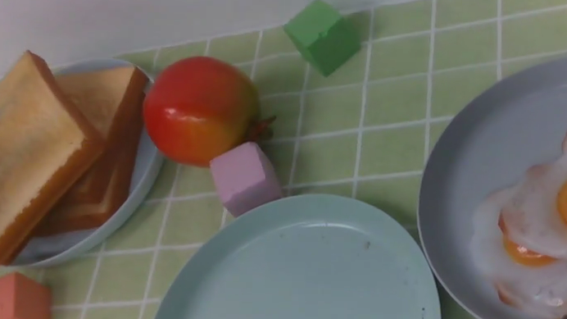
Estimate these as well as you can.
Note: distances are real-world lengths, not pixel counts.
### What's the straight distance from the spot at pixel (x=371, y=166) over to the spot at pixel (x=114, y=73)?
22.9 centimetres

### For the spot at pixel (x=114, y=73) and the spot at pixel (x=192, y=316), whose distance to the camera is larger?
The spot at pixel (x=114, y=73)

### Could you estimate how far the spot at pixel (x=371, y=166) is from the camera?
48.7 centimetres

